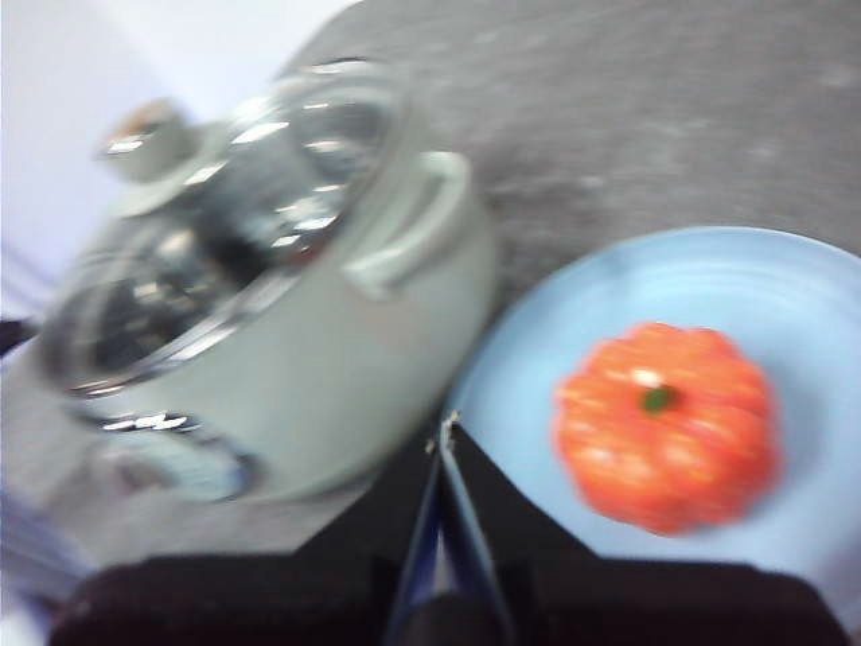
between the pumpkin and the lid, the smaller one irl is the pumpkin.
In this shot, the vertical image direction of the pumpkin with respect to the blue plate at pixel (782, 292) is down.
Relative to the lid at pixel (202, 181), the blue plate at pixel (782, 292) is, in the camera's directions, 10.7 in right, 2.2 in down and 0.9 in back.
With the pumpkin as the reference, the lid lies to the left in the picture.
